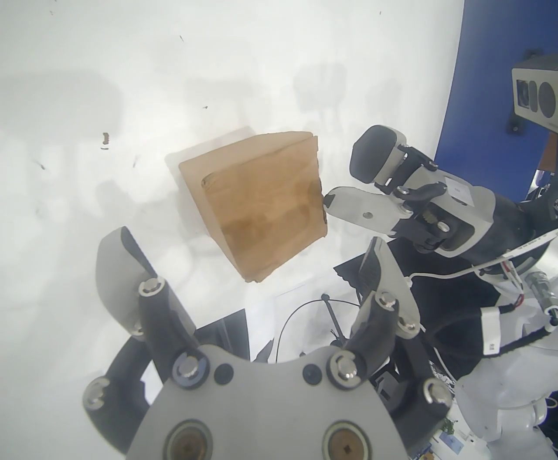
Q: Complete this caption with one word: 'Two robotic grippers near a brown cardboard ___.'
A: box
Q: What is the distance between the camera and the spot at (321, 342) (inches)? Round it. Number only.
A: 74
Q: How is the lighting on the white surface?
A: The white surface is brightly lit, with some soft, faint shadows.
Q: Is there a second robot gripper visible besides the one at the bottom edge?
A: Yes, on the right side.
